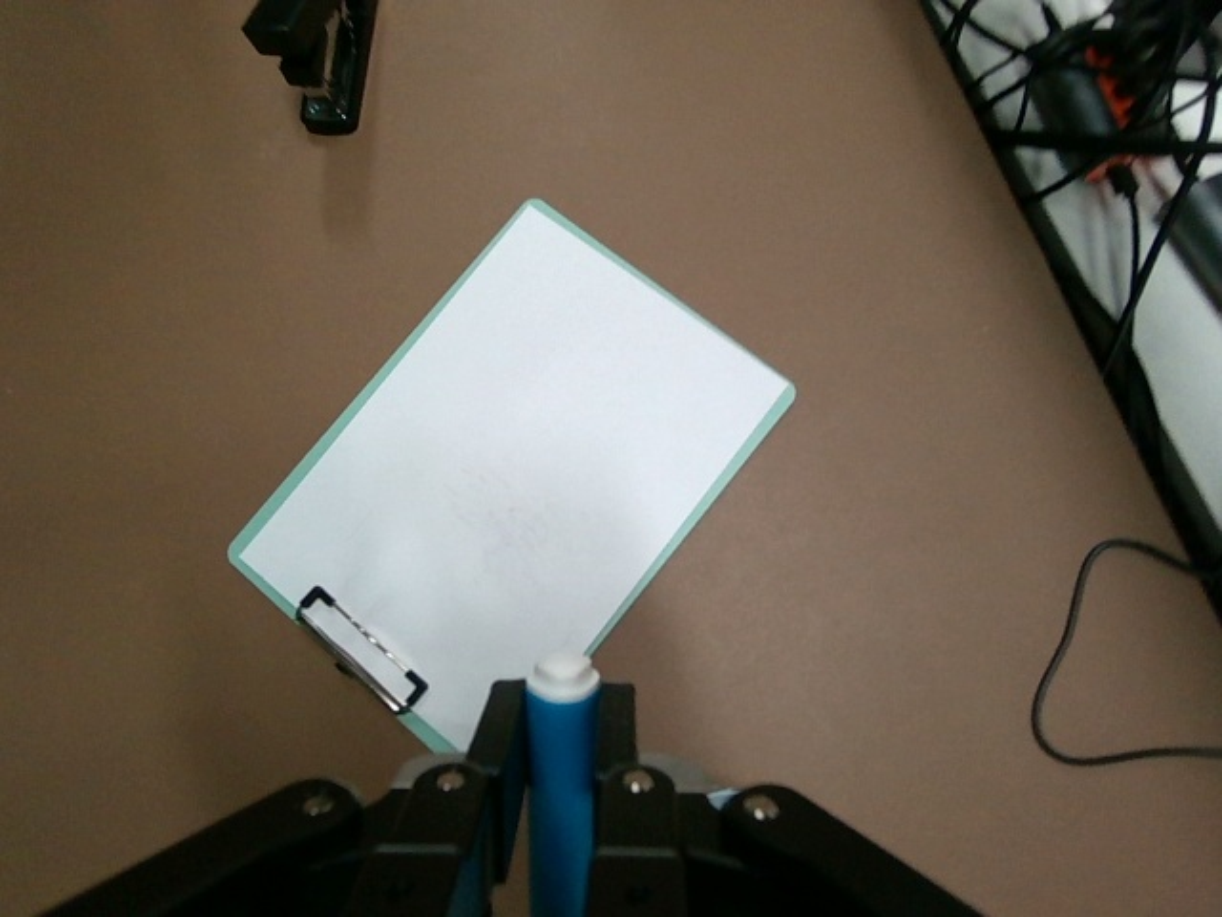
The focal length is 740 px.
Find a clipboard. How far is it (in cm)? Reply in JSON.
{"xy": [520, 469], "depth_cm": 46.3}
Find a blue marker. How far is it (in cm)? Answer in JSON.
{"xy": [562, 686], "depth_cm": 14.9}
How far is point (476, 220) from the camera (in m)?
0.499
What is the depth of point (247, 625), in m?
0.460
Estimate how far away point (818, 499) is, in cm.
44.7
